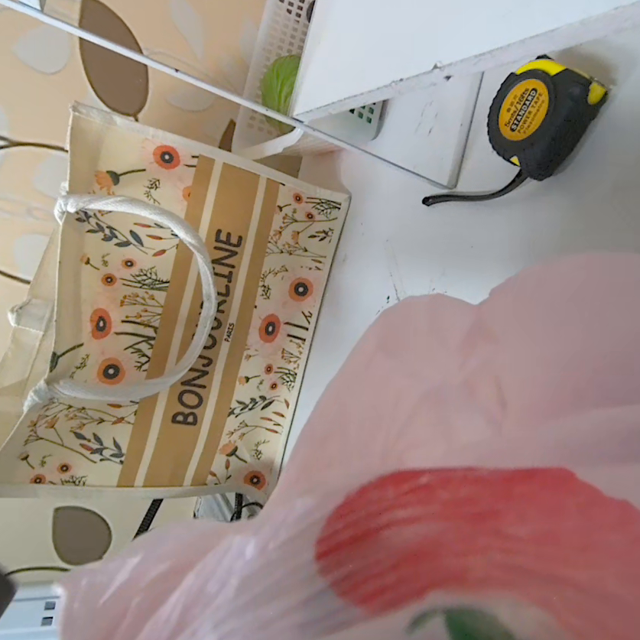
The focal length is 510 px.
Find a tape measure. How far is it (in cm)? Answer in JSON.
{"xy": [547, 104], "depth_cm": 34.4}
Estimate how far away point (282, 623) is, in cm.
8.6
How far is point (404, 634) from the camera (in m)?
0.07
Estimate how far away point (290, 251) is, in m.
0.61
